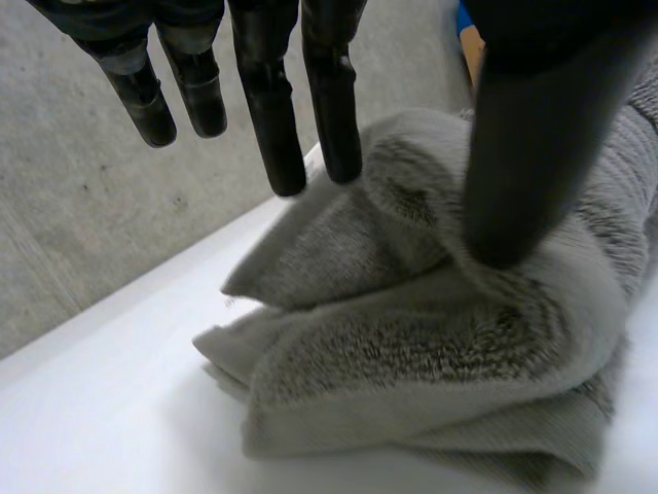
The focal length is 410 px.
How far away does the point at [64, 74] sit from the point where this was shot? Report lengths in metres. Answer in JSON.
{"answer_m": 0.565}

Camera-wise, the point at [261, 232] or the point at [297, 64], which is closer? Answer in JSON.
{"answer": "point at [261, 232]"}

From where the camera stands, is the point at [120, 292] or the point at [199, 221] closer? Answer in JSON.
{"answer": "point at [120, 292]"}

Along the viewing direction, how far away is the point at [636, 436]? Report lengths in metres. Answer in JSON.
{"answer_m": 0.154}

